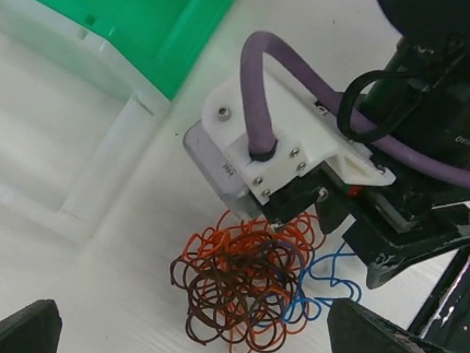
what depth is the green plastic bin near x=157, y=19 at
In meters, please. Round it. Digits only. 0.37
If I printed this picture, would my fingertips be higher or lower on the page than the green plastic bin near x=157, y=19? lower
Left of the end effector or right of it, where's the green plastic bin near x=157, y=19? left
